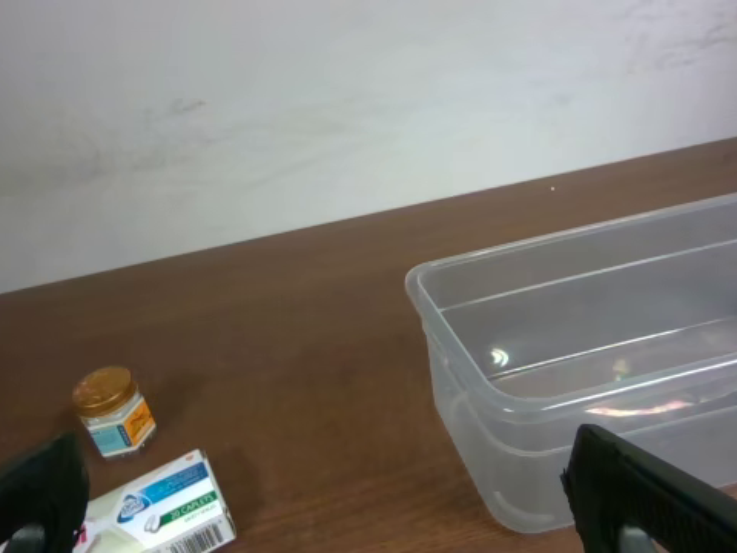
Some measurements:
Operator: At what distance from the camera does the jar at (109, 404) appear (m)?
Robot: Approximately 0.313 m.
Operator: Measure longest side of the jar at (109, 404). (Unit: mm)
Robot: Approximately 58 mm.
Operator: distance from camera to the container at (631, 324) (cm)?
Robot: Approximately 34.8 cm.
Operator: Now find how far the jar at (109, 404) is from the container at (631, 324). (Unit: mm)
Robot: Approximately 356 mm.
